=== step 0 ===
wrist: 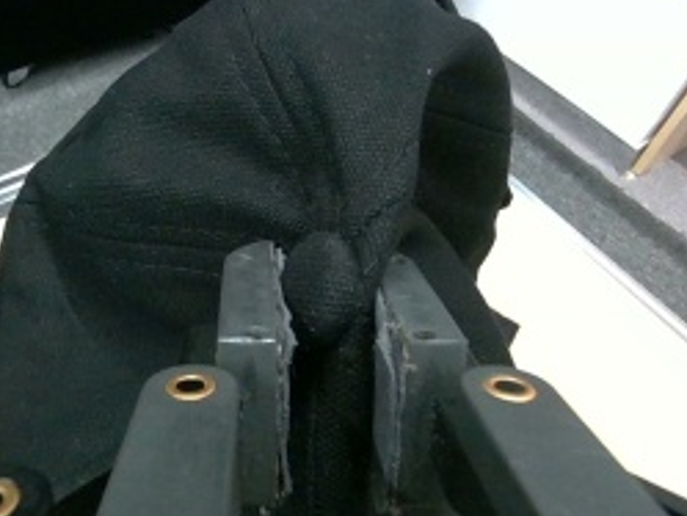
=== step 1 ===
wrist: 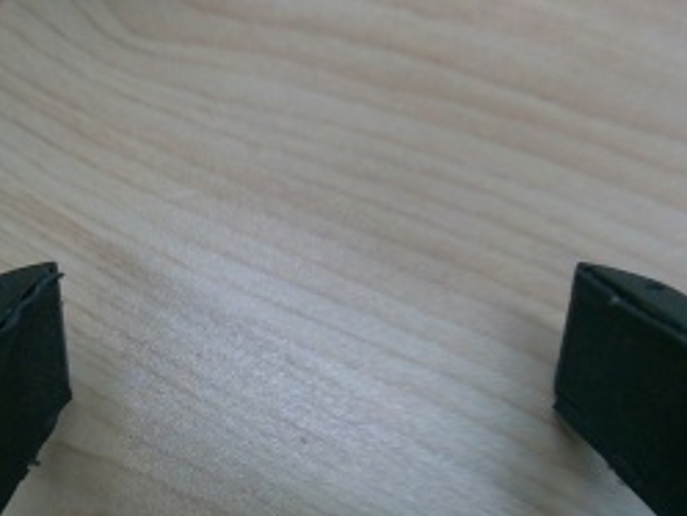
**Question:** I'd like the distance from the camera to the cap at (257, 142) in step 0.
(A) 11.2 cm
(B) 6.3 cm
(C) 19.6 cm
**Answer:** A

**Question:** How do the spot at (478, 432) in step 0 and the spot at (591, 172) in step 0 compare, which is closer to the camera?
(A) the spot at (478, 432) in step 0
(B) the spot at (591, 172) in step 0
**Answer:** A

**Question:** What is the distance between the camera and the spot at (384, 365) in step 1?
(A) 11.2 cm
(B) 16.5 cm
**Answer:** A

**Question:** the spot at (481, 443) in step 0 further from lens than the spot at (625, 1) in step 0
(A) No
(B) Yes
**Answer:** A

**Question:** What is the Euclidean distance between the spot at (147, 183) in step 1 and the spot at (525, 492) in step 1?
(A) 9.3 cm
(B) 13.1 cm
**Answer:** A

